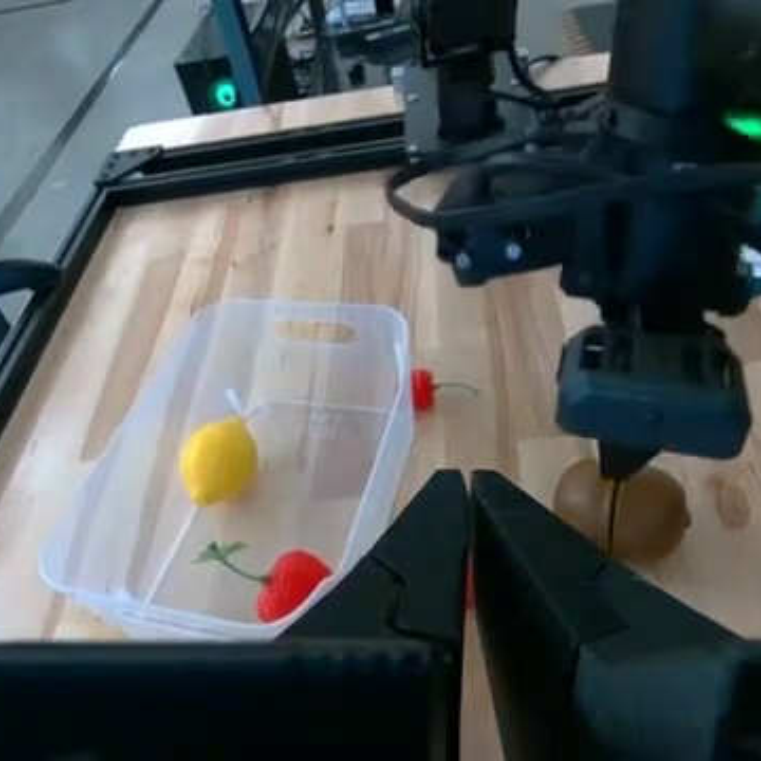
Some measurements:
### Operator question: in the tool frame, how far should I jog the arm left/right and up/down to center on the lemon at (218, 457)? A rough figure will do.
You'd move 13 cm to the left and 13 cm down.

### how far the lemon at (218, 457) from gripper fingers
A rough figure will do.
About 33 cm straight-line.

